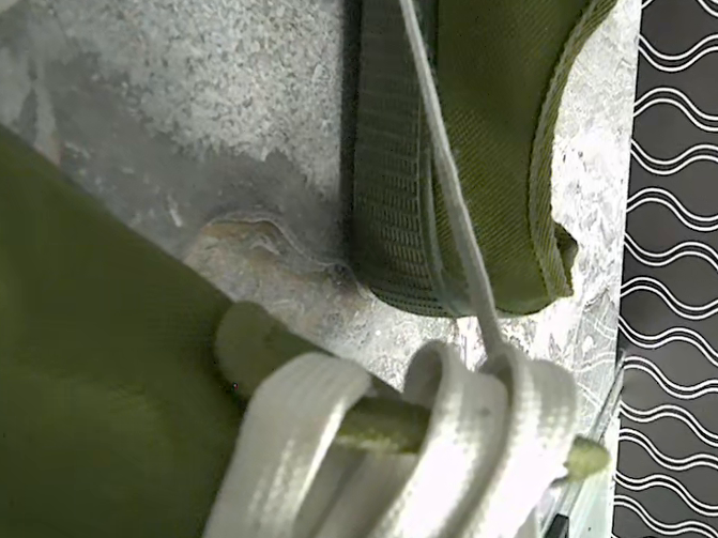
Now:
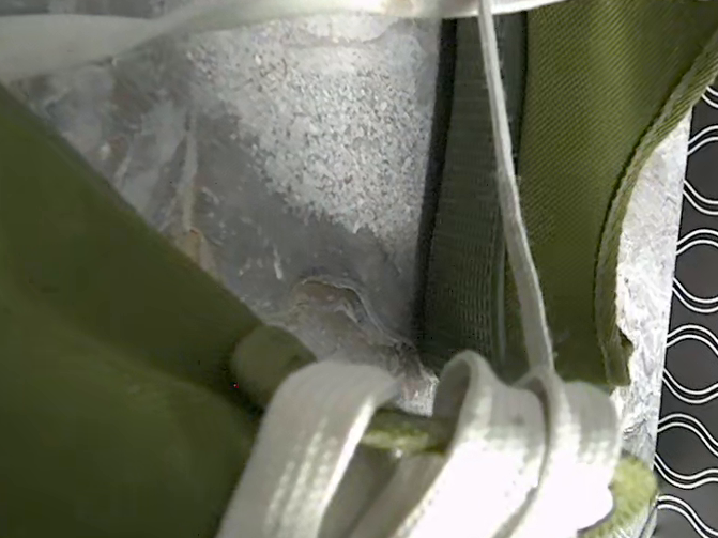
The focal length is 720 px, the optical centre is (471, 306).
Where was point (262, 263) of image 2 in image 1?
[156, 213]
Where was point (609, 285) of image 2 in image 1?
[544, 194]
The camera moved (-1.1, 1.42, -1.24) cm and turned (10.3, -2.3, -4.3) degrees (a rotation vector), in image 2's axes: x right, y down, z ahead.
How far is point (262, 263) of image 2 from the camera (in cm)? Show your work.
In image 1: (156, 213)
Lens distortion: small
Without the rotation = (156, 213) rotated by (-10.3, 2.3, 4.3) degrees = (196, 322)
Parallax in x = 196 - 262 = -66 px
Pixels from centre = 196 - 471 = -275 px
Depth = (focal length · move right - pixels from centre · move ahead) / parallax = (720 · (-1.1) - (-275) · (-1.24)) / (-66) = (-792 - 341) / (-66) = -1133 / (-66) = 17.2 cm
